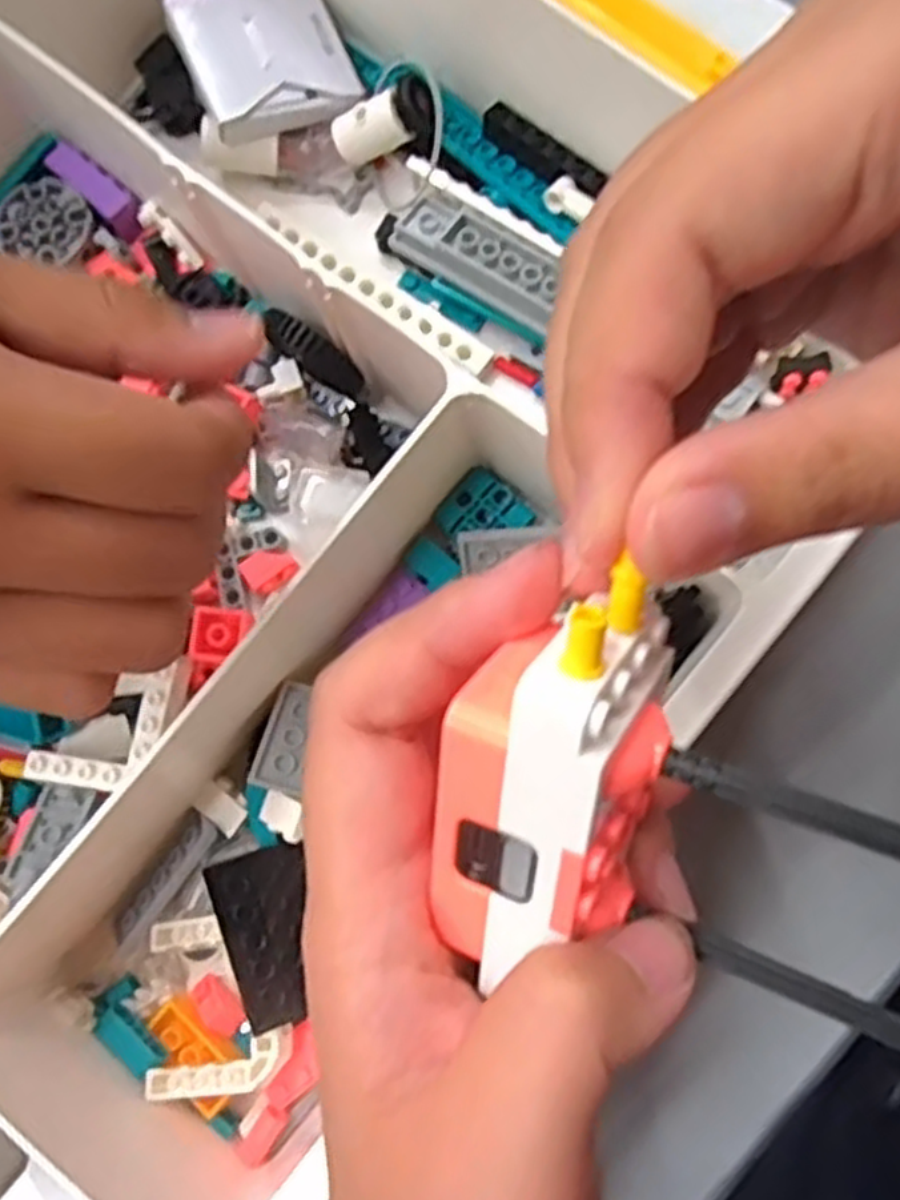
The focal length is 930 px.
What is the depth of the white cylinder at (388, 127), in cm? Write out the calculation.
Edge pixels: (329, 132), (434, 109)
Actual span ~ 3.4 cm
Span in pixels = sqrt((434 - 329)**2 + (132 - 109)**2) = 107 px
Depth = focal length * actual span / span in pixels = 930 * 3.4 / 107 = 29.6 cm
